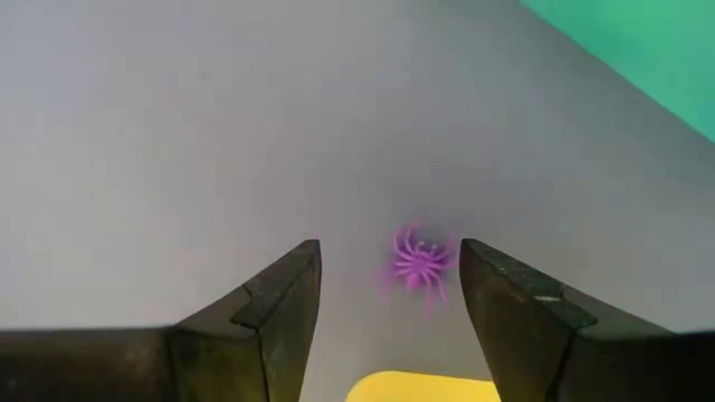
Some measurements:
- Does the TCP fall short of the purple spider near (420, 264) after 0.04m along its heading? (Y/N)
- N
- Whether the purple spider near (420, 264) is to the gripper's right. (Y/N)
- Y
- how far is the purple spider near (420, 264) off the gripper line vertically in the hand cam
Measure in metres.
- 0.013m down
